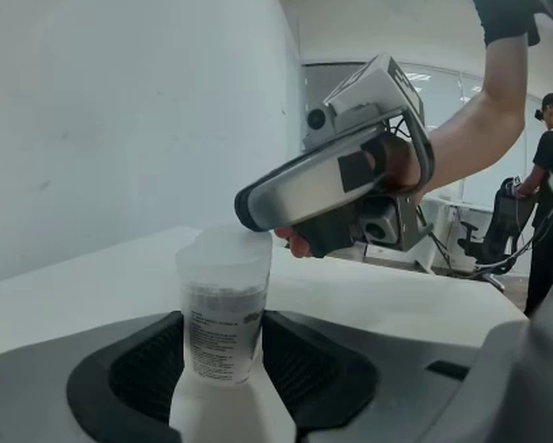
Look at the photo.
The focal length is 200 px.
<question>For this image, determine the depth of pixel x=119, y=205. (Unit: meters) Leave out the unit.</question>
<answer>0.305</answer>
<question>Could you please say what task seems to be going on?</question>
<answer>Gripping a translucent container</answer>
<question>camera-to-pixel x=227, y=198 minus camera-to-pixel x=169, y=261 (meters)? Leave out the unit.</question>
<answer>0.504</answer>
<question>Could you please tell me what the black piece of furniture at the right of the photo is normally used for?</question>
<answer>It is a chair, which is normally used for sitting on.</answer>
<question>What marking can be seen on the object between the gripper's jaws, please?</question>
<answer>It has several lines of small, dark printed text on its side.</answer>
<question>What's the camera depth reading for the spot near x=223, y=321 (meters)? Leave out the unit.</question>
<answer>0.078</answer>
